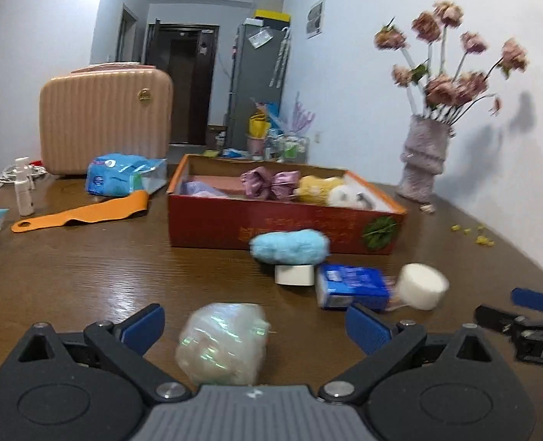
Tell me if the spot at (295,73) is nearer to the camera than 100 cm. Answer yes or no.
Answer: no
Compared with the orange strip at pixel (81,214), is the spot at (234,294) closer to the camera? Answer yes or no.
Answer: yes
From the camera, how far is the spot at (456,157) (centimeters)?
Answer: 80.5 cm
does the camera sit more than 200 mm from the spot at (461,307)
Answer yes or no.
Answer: yes
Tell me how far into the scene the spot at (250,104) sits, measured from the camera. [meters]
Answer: 2.926 m
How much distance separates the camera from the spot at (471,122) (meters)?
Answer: 0.721 m
